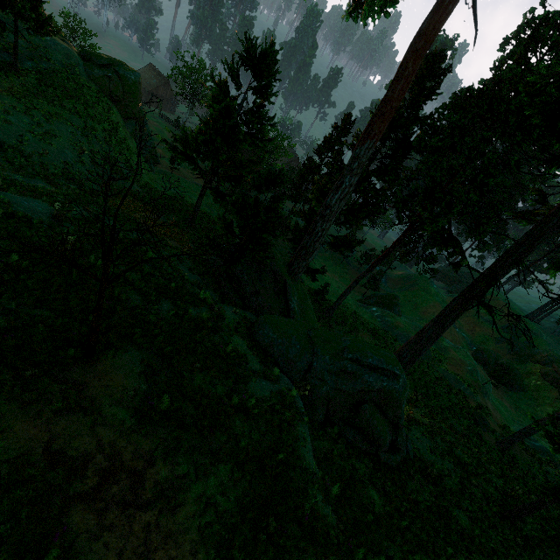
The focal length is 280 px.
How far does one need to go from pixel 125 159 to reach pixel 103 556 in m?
34.1

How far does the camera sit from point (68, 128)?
23344mm

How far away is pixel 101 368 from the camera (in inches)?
251

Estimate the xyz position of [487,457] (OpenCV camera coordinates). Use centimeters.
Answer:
(1483, 1265, 1998)

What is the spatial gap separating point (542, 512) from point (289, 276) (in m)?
21.2

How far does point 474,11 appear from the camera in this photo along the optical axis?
2014cm

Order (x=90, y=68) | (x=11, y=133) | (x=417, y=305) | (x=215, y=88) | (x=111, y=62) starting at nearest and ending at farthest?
1. (x=11, y=133)
2. (x=215, y=88)
3. (x=90, y=68)
4. (x=111, y=62)
5. (x=417, y=305)

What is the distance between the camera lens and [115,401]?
607 cm

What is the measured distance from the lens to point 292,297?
66.7ft

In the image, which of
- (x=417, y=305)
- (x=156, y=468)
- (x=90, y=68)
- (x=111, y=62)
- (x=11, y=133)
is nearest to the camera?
(x=156, y=468)

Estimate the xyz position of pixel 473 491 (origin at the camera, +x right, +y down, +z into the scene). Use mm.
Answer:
(10448, 11391, 15094)

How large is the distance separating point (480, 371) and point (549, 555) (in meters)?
29.4

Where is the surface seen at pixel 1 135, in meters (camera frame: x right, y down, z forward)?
(-17.22, -8.95, 17.30)

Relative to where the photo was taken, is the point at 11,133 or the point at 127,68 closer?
the point at 11,133

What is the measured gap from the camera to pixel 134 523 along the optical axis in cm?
482

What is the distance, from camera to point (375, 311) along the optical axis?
40.9m

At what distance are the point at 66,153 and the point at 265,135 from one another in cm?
1567

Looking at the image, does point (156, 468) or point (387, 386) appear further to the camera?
point (387, 386)

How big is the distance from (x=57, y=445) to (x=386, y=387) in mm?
12028

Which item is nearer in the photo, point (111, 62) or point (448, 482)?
point (448, 482)

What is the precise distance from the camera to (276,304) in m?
19.4

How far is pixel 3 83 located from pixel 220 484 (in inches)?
1162

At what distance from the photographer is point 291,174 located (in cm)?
6619
